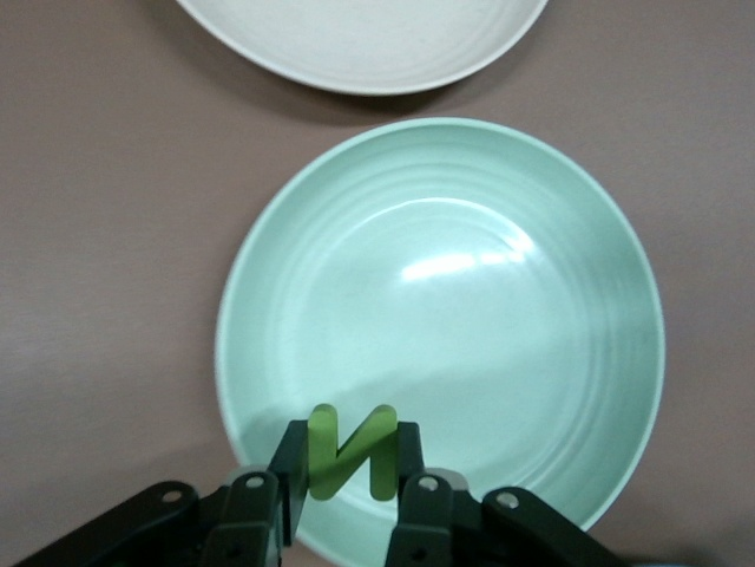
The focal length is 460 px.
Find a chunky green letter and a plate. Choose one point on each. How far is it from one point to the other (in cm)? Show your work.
Chunky green letter: pixel (373, 440), depth ≈ 15.3 cm
Plate: pixel (444, 272), depth ≈ 21.7 cm
Gap across the image ≈ 6.7 cm
Depth gap = 21.7 − 15.3 = 6.4 cm
Total distance = √(gap across the image² + depth gap²) = √(6.7² + 6.4²) = 9.3 cm
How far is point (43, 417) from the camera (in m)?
0.188
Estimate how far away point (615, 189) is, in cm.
24.1
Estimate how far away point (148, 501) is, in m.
0.111
